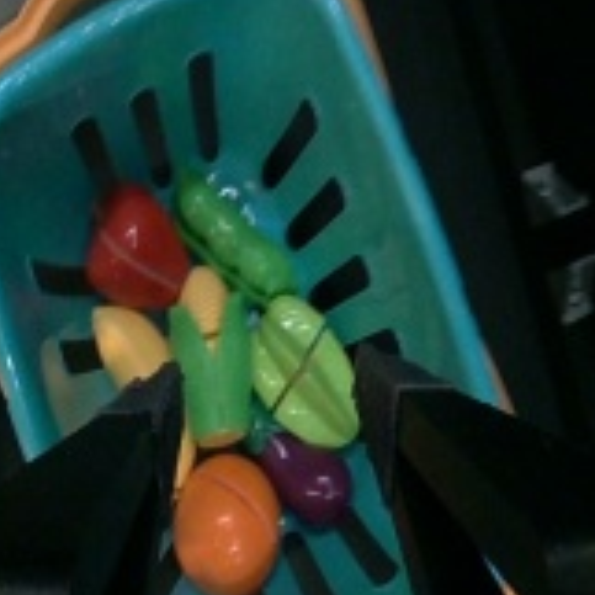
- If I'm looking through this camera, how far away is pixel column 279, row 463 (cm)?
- 31.9 centimeters
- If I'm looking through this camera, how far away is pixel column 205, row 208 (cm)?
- 33.1 centimeters
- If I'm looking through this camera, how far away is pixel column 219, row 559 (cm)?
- 28.5 centimeters
